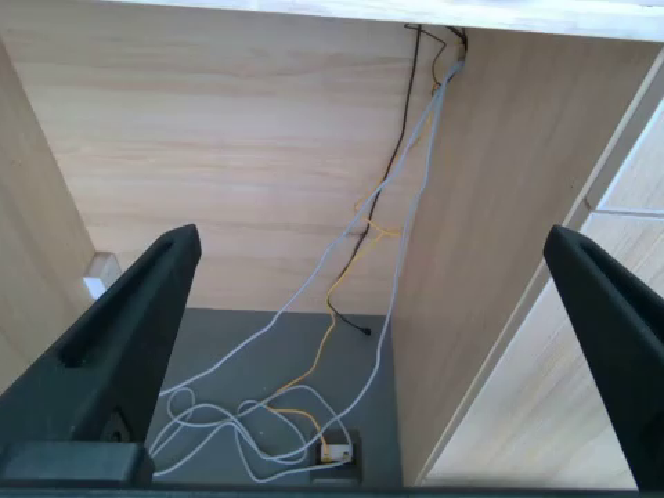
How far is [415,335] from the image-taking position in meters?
0.947

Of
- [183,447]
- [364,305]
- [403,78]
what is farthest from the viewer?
[364,305]

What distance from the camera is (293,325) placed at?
48.36 inches

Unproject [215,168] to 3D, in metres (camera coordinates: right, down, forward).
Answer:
(-0.231, -0.161, 0.956)

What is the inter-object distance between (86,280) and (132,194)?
238 mm

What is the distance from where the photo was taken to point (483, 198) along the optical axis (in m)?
0.602

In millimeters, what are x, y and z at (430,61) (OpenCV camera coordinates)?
(165, -308, 779)

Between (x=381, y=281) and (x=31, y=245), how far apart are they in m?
0.739

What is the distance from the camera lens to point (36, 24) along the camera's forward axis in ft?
2.560

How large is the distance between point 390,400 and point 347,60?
0.754 meters

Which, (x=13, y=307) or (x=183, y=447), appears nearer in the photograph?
(x=13, y=307)

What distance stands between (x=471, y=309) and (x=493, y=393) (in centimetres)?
11.0

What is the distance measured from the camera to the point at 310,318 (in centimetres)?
124.5

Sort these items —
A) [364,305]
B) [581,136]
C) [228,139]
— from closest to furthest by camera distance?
[581,136] → [228,139] → [364,305]

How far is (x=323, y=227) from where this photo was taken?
1053 millimetres

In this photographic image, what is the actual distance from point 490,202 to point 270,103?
18.03 inches

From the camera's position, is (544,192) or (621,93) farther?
(544,192)

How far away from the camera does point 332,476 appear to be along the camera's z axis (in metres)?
1.026

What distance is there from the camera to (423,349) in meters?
0.871

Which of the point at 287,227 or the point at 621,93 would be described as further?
the point at 287,227

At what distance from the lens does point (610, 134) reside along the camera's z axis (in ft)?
1.099

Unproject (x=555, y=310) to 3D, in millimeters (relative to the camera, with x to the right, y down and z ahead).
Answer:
(217, 60, 449)

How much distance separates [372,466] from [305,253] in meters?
0.496
